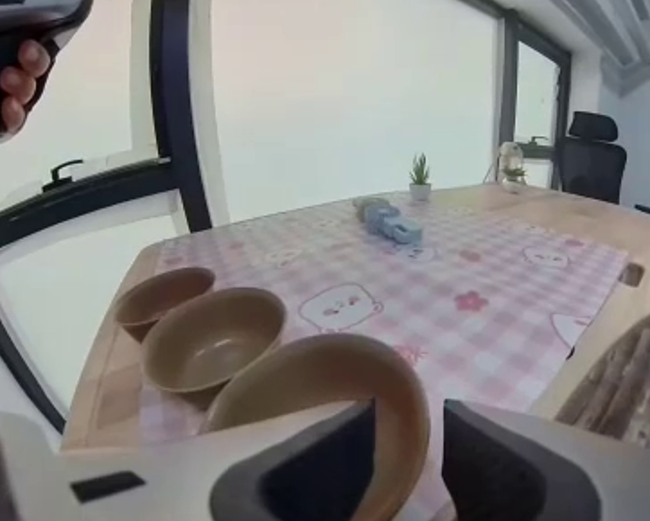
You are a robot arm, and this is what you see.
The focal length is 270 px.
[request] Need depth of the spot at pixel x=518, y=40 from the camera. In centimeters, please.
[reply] 112.5
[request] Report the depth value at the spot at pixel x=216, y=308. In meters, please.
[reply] 0.255
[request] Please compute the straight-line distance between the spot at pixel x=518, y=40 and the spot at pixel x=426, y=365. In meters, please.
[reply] 2.029
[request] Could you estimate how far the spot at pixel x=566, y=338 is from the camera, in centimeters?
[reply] 16.6
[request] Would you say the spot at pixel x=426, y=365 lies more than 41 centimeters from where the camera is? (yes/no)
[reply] No
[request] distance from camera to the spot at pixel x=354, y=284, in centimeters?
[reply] 33.0
